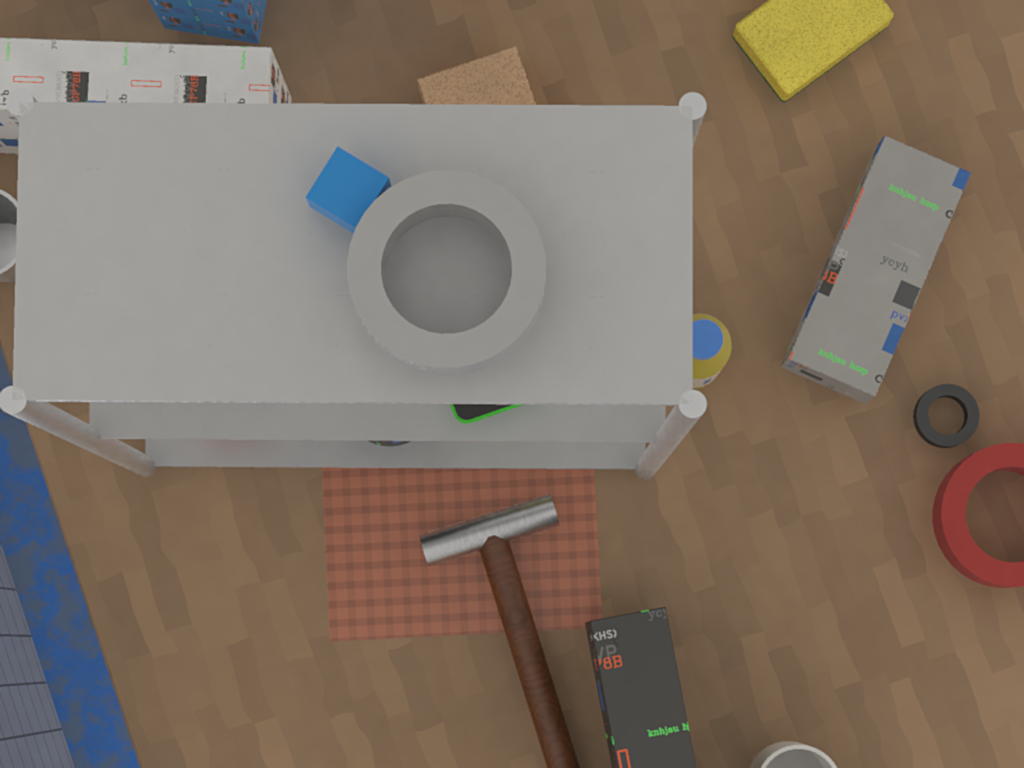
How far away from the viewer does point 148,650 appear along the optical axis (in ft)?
7.242

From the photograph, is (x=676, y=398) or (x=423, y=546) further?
(x=423, y=546)

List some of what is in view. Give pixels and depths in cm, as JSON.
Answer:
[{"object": "sponge", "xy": [806, 38], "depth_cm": 221.5}]

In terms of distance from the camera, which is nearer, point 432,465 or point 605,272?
point 605,272

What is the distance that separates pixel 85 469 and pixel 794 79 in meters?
0.653

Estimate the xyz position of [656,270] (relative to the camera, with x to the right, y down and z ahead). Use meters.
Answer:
(0.086, -0.068, 1.635)

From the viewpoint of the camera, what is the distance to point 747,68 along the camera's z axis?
2253 millimetres

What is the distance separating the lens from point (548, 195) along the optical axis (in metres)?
1.639

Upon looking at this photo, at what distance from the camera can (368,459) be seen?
7.258 ft

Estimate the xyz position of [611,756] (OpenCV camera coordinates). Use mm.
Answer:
(78, 292, 2150)

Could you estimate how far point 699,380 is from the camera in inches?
84.73

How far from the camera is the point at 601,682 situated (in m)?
2.052

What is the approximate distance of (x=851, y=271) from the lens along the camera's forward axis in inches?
85.46

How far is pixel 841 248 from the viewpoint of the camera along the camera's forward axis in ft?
7.127

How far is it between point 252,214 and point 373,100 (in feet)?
2.058

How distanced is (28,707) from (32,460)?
0.306 metres

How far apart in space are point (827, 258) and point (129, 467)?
0.587m
